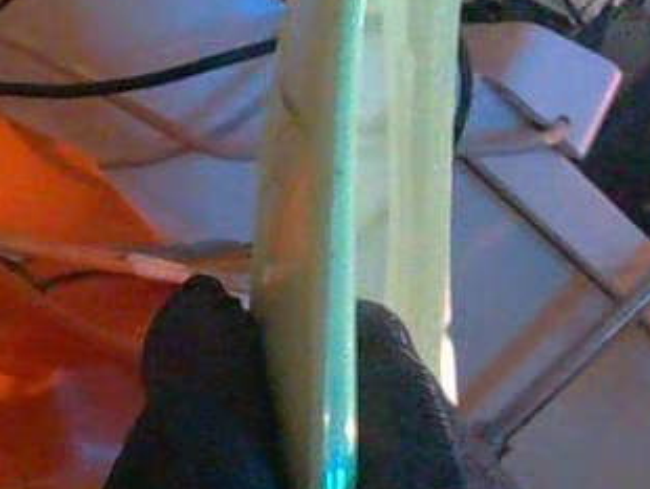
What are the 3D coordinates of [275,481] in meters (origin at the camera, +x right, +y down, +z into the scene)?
(-0.004, 0.018, 0.064)

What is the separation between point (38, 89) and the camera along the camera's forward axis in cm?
41.1

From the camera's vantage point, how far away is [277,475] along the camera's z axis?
6.5 centimetres

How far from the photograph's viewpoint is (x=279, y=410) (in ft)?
0.230

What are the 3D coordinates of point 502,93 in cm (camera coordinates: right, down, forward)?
(9.6, -8.2, 48.8)

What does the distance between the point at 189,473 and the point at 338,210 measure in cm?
2.5

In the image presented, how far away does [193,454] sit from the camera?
61 mm

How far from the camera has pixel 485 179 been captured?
521mm

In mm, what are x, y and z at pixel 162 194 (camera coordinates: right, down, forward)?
(-95, -28, 484)

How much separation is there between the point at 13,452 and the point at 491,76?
330 millimetres

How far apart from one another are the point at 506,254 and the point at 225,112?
0.197 m

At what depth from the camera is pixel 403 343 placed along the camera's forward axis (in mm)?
77

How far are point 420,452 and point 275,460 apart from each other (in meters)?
0.011

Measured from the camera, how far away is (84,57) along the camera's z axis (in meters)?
0.441

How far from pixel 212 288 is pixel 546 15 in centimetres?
46.4

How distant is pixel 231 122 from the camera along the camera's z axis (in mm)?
474

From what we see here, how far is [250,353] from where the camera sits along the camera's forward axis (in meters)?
0.076
